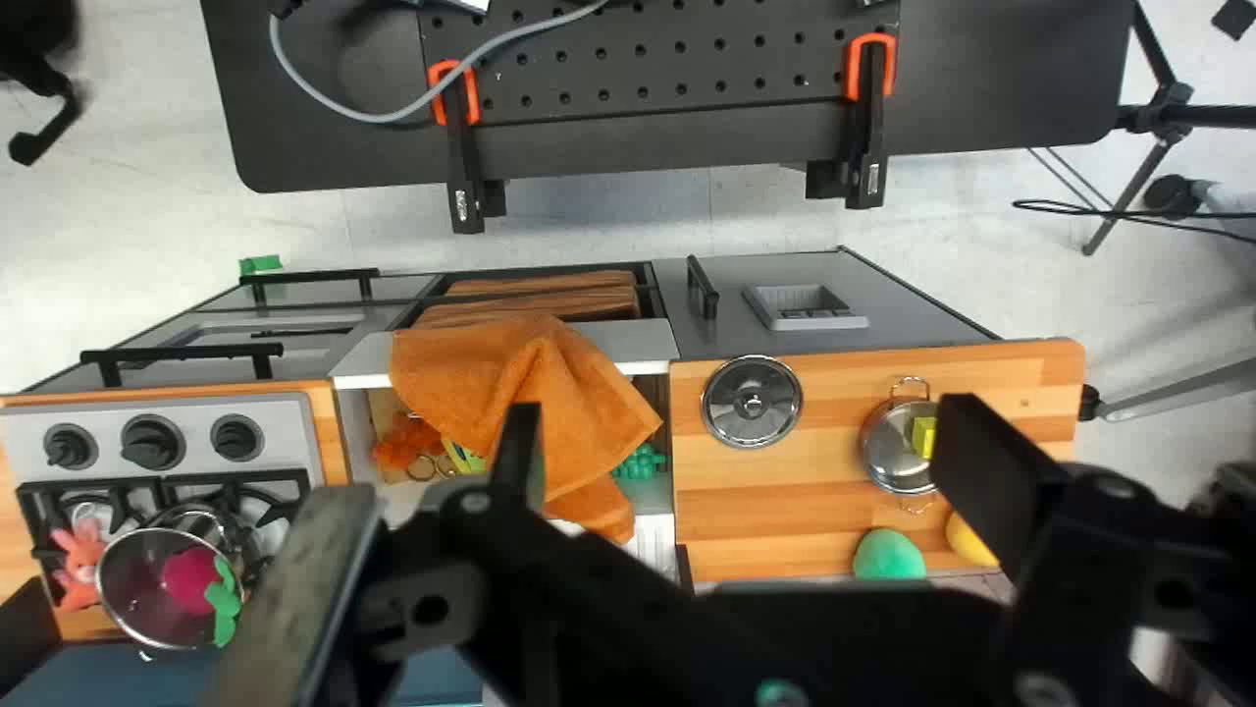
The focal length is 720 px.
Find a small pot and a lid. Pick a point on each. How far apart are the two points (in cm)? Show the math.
Small pot: at (896, 467), depth ~ 75.3 cm
Lid: at (752, 396), depth ~ 72.6 cm
Difference in the image plane ~ 17.3 cm
Depth difference = 75.3 - 72.6 = 2.7 cm
Distance = sqrt(difference in the image plane**2 + depth difference**2) = sqrt(17.3**2 + 2.7**2) = 17.5 cm
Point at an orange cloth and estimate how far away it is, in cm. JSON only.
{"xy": [482, 366], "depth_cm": 70.4}
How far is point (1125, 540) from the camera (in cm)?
9.6
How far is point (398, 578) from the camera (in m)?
0.108
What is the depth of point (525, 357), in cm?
68.3
